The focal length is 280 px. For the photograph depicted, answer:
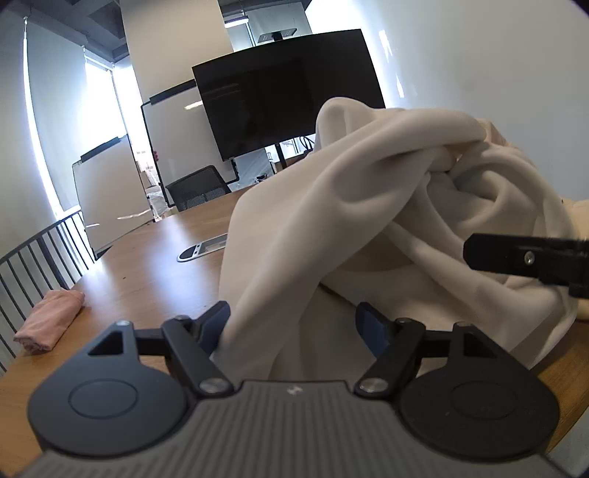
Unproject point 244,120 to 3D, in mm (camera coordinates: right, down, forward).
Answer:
(-293, -683, 1443)

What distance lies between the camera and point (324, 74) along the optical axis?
55.55 inches

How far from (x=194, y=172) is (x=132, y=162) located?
0.506 meters

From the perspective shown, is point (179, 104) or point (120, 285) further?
point (179, 104)

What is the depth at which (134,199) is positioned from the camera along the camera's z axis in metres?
1.505

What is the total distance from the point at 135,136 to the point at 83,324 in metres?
3.107

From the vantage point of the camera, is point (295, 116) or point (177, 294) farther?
point (295, 116)

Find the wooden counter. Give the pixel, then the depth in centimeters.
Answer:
[147,265], 54.9 centimeters

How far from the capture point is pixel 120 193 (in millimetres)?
1478

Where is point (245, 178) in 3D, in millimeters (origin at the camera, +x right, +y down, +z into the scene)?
(-328, -406, 1741)

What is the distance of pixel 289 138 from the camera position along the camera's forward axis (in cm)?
152.5

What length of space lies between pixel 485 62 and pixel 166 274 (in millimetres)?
1576

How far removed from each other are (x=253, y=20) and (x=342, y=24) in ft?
4.192

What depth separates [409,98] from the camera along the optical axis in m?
1.650

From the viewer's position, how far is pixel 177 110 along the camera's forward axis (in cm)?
147.7

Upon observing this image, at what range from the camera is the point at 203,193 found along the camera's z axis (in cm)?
146.0

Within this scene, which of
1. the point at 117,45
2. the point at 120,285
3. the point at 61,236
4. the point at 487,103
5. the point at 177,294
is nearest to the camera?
the point at 177,294

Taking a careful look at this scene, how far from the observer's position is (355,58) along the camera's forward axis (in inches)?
54.77
